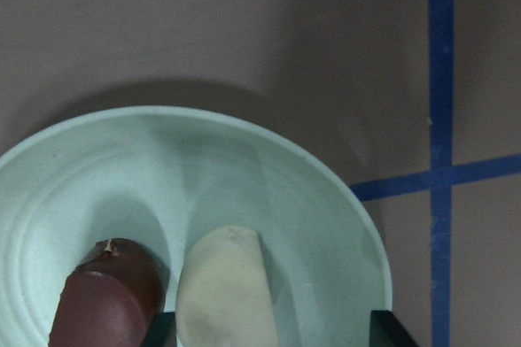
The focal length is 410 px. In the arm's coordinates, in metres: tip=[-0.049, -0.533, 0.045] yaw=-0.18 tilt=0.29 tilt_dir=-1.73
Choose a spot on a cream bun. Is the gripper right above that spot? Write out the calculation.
Cream bun: at (224, 314)
Going straight down, the gripper lands at: (269, 310)
Error right in the image ≈ -0.018 m
Error up in the image ≈ 0.003 m
Image right, in the arm's axes = (cos(yaw), sin(yaw)) = (cos(-0.18), sin(-0.18)) = (0.984, -0.179)
Image up, in the arm's axes = (-sin(yaw), cos(yaw)) = (0.179, 0.984)
Move = error right × image right + error up × image up = -0.018 × (0.984, -0.179) + 0.003 × (0.179, 0.984) = (-0.017, 0.006) m
Target = tip + move = (-0.049, -0.533) + (-0.017, 0.006) = (-0.066, -0.527) m
Distance to move = √((-0.017)² + 0.006²) = 0.018 m
Lined up (within 0.02 m)? 0.018 < 0.02, so yes
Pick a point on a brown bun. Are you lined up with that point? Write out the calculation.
Brown bun: at (105, 323)
Going straight down, the gripper lands at: (269, 310)
Error right in the image ≈ -0.066 m
Error up in the image ≈ -0.001 m
Image right, in the arm's axes = (cos(yaw), sin(yaw)) = (cos(-0.18), sin(-0.18)) = (0.984, -0.179)
Image up, in the arm's axes = (-sin(yaw), cos(yaw)) = (0.179, 0.984)
Move = error right × image right + error up × image up = -0.066 × (0.984, -0.179) + (-0.001) × (0.179, 0.984) = (-0.065, 0.011) m
Target = tip + move = (-0.049, -0.533) + (-0.065, 0.011) = (-0.114, -0.522) m
Distance to move = √((-0.065)² + 0.011²) = 0.066 m
Lined up (within 0.02 m)? 0.066 ≥ 0.02, so no
